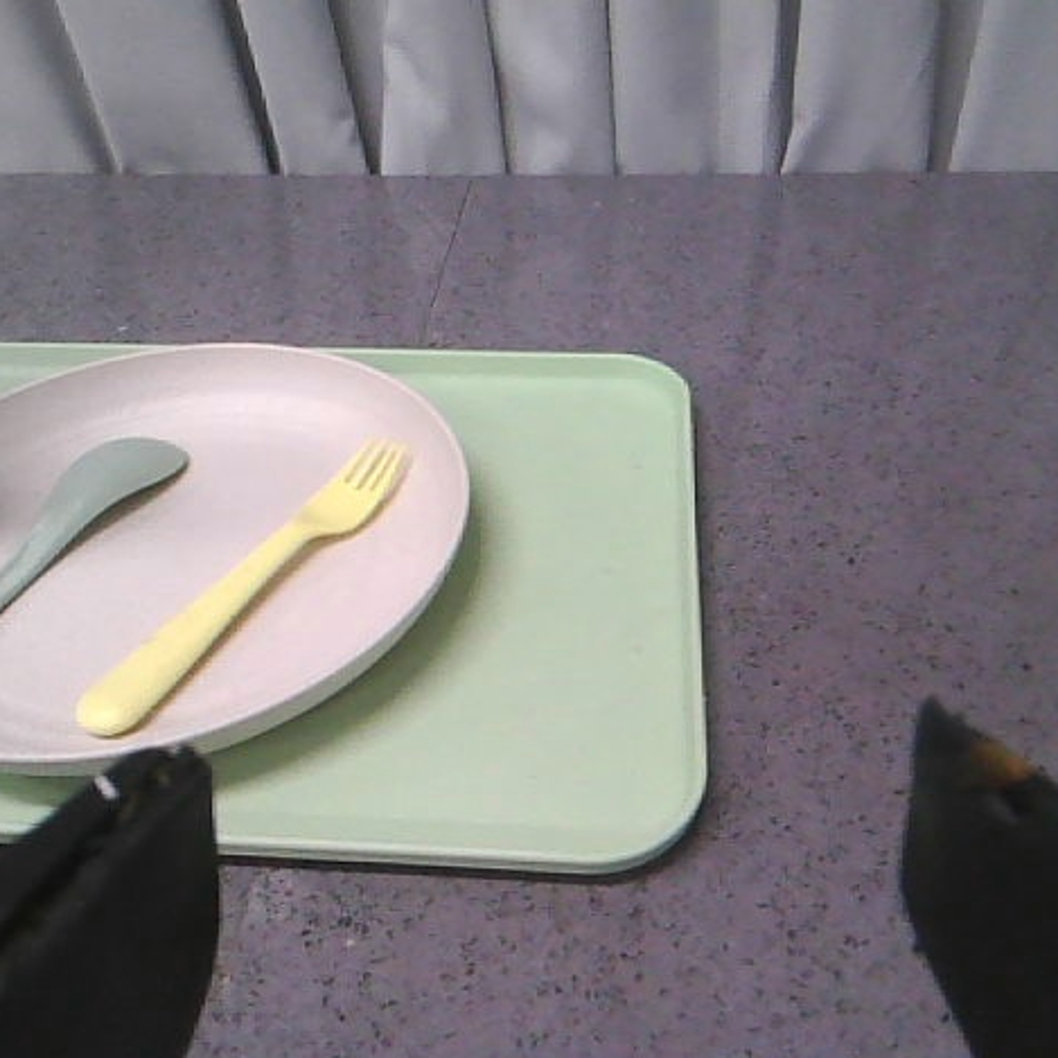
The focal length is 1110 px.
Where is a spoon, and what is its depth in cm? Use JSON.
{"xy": [113, 472], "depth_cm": 43.9}
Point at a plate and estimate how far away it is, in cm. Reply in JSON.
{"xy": [269, 418], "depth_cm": 47.8}
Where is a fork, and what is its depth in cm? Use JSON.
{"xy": [127, 693], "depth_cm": 35.9}
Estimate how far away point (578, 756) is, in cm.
34.3
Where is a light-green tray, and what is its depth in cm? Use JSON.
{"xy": [529, 734], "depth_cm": 35.1}
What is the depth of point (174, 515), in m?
0.437
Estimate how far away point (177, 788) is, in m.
0.105
